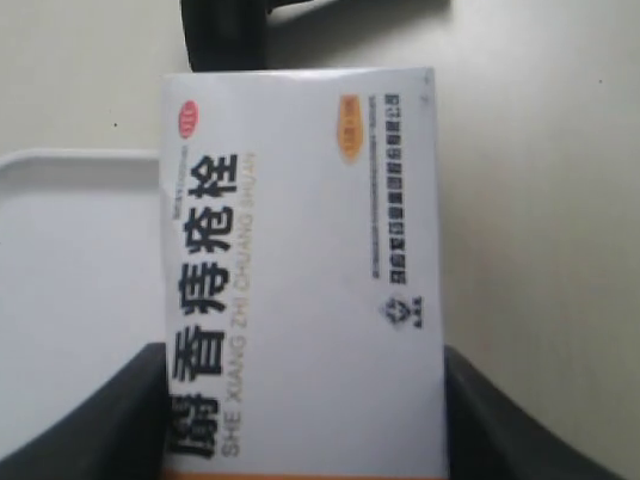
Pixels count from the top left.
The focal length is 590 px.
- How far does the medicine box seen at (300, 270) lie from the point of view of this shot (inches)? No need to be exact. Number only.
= 4
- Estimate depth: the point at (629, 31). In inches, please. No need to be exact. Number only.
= 12
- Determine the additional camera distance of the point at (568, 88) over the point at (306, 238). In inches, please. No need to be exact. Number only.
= 7
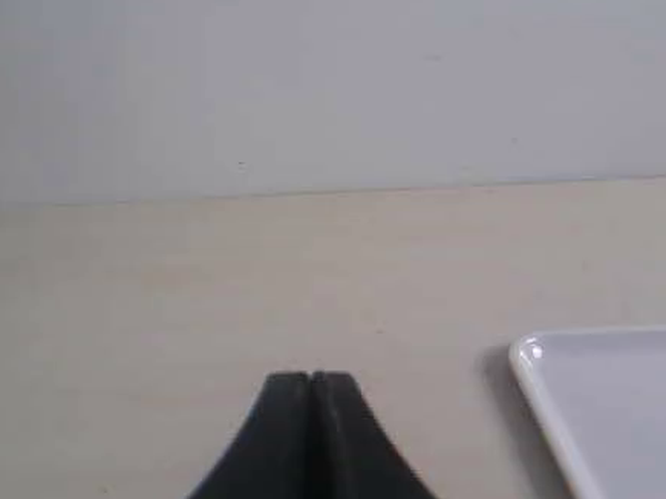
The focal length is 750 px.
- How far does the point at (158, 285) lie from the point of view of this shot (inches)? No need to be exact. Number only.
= 22
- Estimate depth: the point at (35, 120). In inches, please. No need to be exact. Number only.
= 25
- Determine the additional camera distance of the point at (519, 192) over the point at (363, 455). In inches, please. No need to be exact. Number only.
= 24
